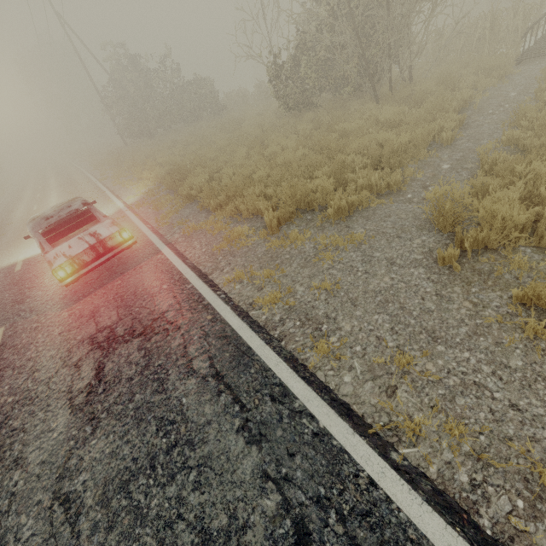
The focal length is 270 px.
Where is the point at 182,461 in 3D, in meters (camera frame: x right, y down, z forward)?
(-0.87, 1.82, 2.63)

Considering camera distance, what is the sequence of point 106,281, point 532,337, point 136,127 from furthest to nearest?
1. point 136,127
2. point 106,281
3. point 532,337

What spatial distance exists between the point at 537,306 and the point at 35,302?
894 centimetres

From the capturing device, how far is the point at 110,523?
2393mm

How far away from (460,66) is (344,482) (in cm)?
1553

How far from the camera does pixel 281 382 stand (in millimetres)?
3025

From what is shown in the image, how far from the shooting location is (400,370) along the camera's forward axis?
290cm

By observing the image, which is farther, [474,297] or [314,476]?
[474,297]

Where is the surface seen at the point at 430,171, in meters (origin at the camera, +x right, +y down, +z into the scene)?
(3.65, -2.36, 6.33)

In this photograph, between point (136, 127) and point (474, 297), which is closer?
point (474, 297)

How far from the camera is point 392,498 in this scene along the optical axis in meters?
2.04

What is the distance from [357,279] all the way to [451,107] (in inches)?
309

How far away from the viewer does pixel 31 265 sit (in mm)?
8281

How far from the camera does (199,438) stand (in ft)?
9.09

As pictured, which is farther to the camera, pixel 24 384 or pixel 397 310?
pixel 24 384

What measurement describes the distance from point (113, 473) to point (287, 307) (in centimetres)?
272

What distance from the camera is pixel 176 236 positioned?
7.29 metres

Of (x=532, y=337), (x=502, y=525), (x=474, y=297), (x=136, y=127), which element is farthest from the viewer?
(x=136, y=127)

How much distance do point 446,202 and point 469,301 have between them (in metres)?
1.67

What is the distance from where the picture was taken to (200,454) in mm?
2645

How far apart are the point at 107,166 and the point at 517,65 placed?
84.7ft

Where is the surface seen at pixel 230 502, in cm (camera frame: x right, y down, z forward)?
(-35, 191, 228)

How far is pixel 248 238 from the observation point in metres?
6.09
